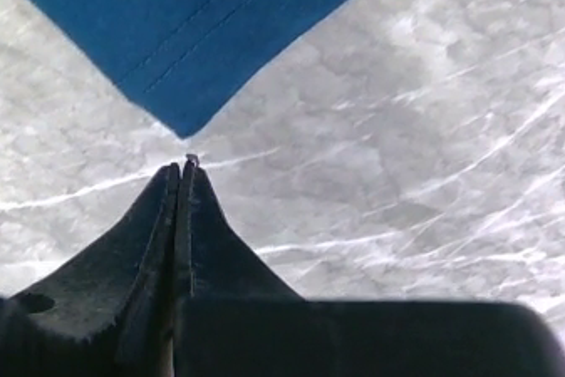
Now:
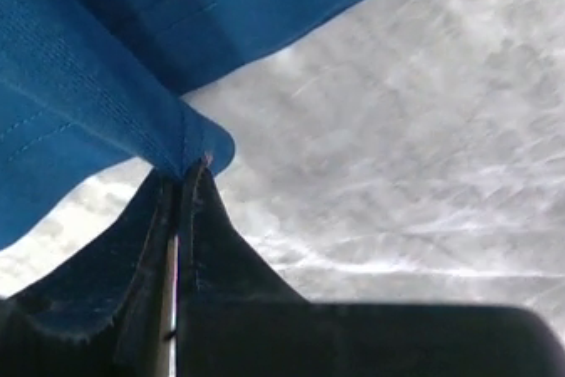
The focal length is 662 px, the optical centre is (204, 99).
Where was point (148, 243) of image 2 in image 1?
on the gripper
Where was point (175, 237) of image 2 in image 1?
on the gripper
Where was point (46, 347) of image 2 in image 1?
on the gripper
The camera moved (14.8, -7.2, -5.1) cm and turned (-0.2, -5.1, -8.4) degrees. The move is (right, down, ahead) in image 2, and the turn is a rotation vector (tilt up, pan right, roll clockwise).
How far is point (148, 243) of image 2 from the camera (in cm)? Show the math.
Same point in image 1: it moves with the camera, so can't triangulate
Depth ≈ 9.8 cm
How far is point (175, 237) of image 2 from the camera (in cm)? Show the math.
Same point in image 1: it moves with the camera, so can't triangulate
Depth ≈ 10.5 cm
